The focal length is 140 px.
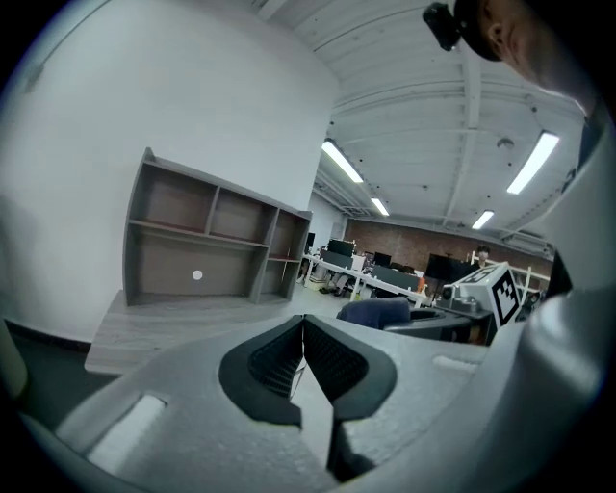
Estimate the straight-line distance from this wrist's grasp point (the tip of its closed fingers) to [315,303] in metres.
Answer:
2.860

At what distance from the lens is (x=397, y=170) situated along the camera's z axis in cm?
256.3

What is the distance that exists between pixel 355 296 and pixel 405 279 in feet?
3.629

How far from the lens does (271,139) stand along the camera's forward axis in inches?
30.11

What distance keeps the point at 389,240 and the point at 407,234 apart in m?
0.723

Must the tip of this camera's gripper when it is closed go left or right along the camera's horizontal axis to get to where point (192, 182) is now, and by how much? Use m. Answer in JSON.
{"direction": "left", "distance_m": 0.515}

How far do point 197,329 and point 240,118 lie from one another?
1.022 m

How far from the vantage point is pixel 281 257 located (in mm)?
867

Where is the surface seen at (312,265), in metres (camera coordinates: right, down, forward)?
(0.144, 0.537, 3.650)

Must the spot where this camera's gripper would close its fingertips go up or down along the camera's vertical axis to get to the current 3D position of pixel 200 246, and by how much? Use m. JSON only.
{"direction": "up", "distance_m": 0.044}

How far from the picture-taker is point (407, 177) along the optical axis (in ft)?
8.684

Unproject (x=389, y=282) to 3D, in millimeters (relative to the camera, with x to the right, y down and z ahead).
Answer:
(1470, 686, 2341)

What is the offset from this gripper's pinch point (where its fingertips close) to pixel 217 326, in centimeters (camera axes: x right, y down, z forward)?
(-37.2, 28.4, 38.0)

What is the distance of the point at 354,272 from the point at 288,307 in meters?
2.092

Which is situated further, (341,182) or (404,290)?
(341,182)

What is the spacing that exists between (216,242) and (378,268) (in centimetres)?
261.5

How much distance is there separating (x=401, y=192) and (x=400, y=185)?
1.164 ft

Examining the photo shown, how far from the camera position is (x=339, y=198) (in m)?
4.660

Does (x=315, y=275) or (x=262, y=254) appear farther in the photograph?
(x=315, y=275)

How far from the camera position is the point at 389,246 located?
16.821 ft

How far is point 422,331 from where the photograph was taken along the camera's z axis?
0.111 metres

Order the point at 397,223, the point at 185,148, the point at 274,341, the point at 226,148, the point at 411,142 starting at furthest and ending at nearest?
the point at 397,223 > the point at 411,142 > the point at 226,148 > the point at 185,148 > the point at 274,341

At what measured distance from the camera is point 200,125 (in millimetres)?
482

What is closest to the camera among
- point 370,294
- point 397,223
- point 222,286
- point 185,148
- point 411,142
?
point 185,148

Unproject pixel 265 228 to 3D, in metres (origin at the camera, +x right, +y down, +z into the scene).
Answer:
(-0.234, -0.088, 0.801)

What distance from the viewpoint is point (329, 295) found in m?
3.479

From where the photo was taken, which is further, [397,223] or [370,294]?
[397,223]
